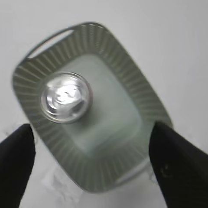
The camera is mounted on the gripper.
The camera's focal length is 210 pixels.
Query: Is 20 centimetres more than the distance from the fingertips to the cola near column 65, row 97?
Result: Yes
